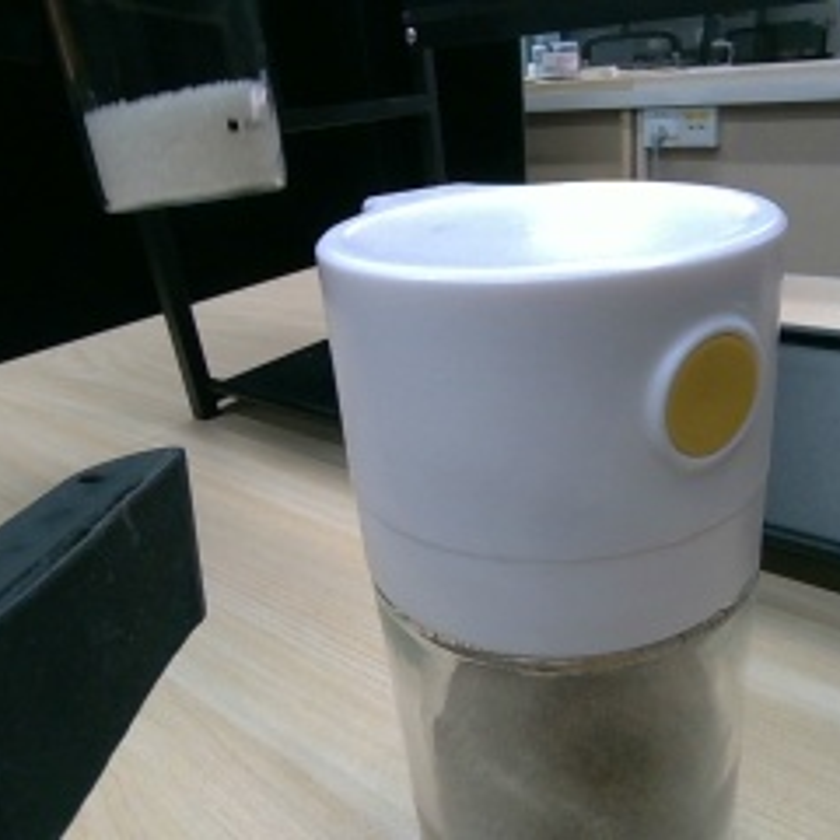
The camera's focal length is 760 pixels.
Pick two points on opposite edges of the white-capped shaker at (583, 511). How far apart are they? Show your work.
Actual size ≈ 5.5 cm
Opposite edges: (358, 511), (761, 511)
Size in pixels = 761 − 358 = 403 px
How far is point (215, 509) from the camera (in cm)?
32.7
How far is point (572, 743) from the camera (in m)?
0.107
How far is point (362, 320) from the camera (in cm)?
8.9
